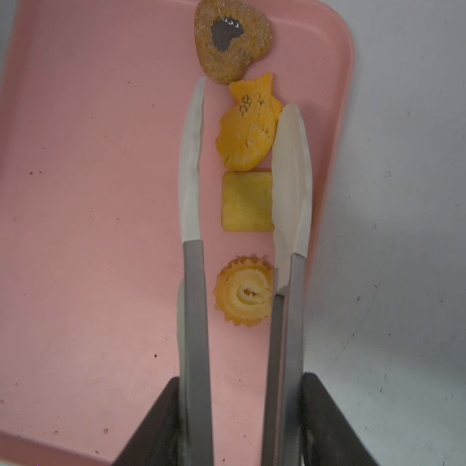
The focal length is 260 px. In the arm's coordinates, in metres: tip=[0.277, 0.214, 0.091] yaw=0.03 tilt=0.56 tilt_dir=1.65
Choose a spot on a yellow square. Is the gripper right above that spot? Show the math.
Yellow square: pixel (247, 202)
Spot straight below the gripper: (234, 340)
Gap right in the image ≈ 0.007 m
Gap up in the image ≈ 0.080 m
Image right, in the arm's axes = (cos(yaw), sin(yaw)) = (cos(0.03), sin(0.03)) = (1.000, 0.030)
Image up, in the arm's axes = (-sin(yaw), cos(yaw)) = (-0.030, 1.000)
Move = gap right · image right + gap up · image up = 0.007 · (1.000, 0.030) + 0.080 · (-0.030, 1.000) = (0.005, 0.080) m
Goal = tip + move = (0.277, 0.214) + (0.005, 0.080) = (0.282, 0.294) m
Distance to move = √(0.005² + 0.080²) = 0.080 m
Lined up (within 0.02 m)? 0.080 ≥ 0.02, so no
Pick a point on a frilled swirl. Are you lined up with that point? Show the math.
Frilled swirl: pixel (242, 295)
Spot straight below the gripper: (234, 340)
Gap right in the image ≈ 0.005 m
Gap up in the image ≈ 0.027 m
Image right, in the arm's axes = (cos(yaw), sin(yaw)) = (cos(0.03), sin(0.03)) = (1.000, 0.030)
Image up, in the arm's axes = (-sin(yaw), cos(yaw)) = (-0.030, 1.000)
Move = gap right · image right + gap up · image up = 0.005 · (1.000, 0.030) + 0.027 · (-0.030, 1.000) = (0.004, 0.027) m
Goal = tip + move = (0.277, 0.214) + (0.004, 0.027) = (0.281, 0.241) m
Distance to move = √(0.004² + 0.027²) = 0.027 m
Lined up (within 0.02 m)? 0.027 ≥ 0.02, so no
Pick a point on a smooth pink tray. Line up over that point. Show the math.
Smooth pink tray: pixel (77, 242)
Spot straight below the gripper: (234, 340)
Gap right in the image ≈ -0.107 m
Gap up in the image ≈ 0.058 m
Image right, in the arm's axes = (cos(yaw), sin(yaw)) = (cos(0.03), sin(0.03)) = (1.000, 0.030)
Image up, in the arm's axes = (-sin(yaw), cos(yaw)) = (-0.030, 1.000)
Move = gap right · image right + gap up · image up = -0.107 · (1.000, 0.030) + 0.058 · (-0.030, 1.000) = (-0.109, 0.055) m
Goal = tip + move = (0.277, 0.214) + (-0.109, 0.055) = (0.168, 0.269) m
Distance to move = √((-0.109)² + 0.055²) = 0.122 m
Lined up to begin with (within 0.02 m)? 0.122 ≥ 0.02, so no
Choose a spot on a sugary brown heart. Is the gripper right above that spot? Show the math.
Sugary brown heart: pixel (242, 56)
Spot straight below the gripper: (234, 340)
Gap right in the image ≈ 0.004 m
Gap up in the image ≈ 0.171 m
Image right, in the arm's axes = (cos(yaw), sin(yaw)) = (cos(0.03), sin(0.03)) = (1.000, 0.030)
Image up, in the arm's axes = (-sin(yaw), cos(yaw)) = (-0.030, 1.000)
Move = gap right · image right + gap up · image up = 0.004 · (1.000, 0.030) + 0.171 · (-0.030, 1.000) = (-0.001, 0.171) m
Goal = tip + move = (0.277, 0.214) + (-0.001, 0.171) = (0.276, 0.385) m
Distance to move = √((-0.001)² + 0.171²) = 0.171 m
Lined up (within 0.02 m)? 0.171 ≥ 0.02, so no
